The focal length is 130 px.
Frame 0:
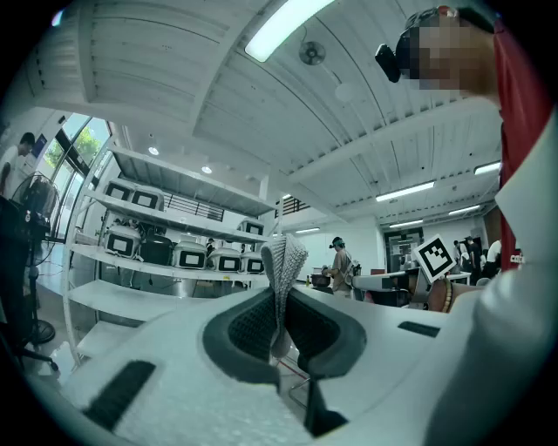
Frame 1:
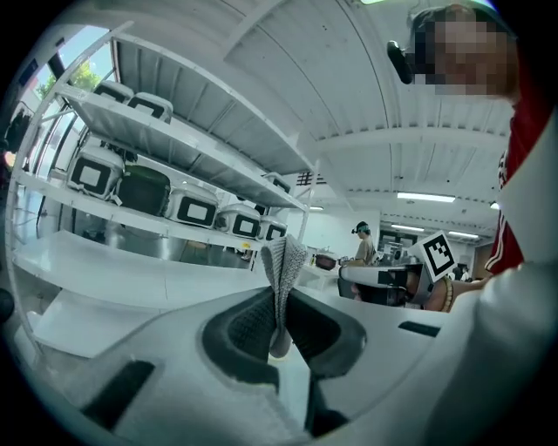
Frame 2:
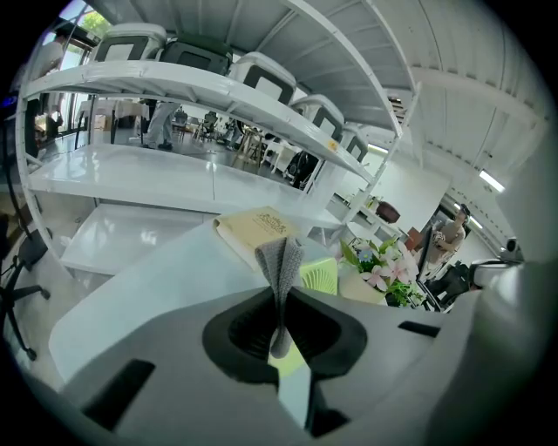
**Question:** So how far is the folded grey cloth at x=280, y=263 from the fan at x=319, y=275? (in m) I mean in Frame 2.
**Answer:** 0.1 m

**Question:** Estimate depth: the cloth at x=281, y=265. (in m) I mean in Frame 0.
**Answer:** 0.1 m

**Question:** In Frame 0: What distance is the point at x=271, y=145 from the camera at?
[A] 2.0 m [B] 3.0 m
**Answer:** A

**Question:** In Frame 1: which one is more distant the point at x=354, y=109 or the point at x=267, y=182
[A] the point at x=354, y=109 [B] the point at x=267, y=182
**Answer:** A

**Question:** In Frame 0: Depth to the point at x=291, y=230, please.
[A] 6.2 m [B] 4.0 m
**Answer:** A

